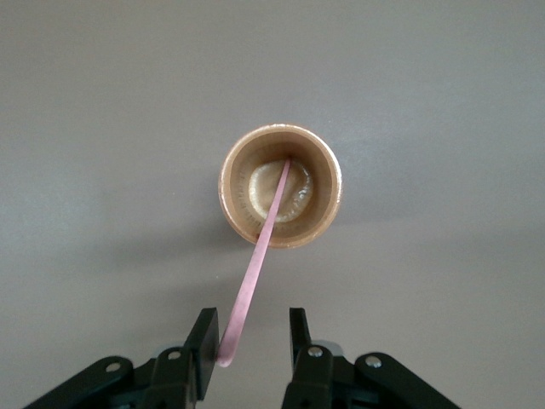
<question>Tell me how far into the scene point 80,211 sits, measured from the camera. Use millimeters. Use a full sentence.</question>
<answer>Relative to the camera, point 80,211 sits at a depth of 342 mm.</answer>
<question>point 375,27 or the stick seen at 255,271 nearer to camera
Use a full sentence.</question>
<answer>Between point 375,27 and the stick seen at 255,271, the one more in the foreground is the stick seen at 255,271.</answer>
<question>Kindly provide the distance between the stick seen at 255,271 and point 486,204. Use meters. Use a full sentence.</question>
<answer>distance from the stick seen at 255,271 to point 486,204 is roughly 0.272 m</answer>
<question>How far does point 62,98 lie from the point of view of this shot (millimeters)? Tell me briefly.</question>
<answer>Point 62,98 appears at a camera distance of 338 mm.</answer>
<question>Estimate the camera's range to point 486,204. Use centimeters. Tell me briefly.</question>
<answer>The camera sees point 486,204 at a depth of 33.6 cm.</answer>
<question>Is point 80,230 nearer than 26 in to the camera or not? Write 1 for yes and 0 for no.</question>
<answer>1</answer>
